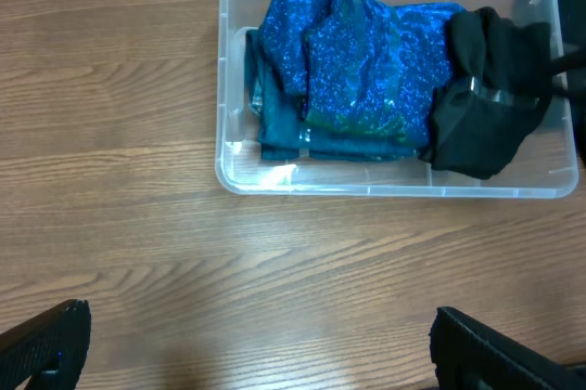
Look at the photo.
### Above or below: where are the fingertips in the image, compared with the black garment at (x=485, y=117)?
In the image, the fingertips are below the black garment at (x=485, y=117).

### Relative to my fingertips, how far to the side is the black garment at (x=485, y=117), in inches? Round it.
Around 10 in to the right.

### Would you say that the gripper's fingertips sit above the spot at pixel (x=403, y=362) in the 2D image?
Yes.

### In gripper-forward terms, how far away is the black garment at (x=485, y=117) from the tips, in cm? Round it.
33 cm forward.

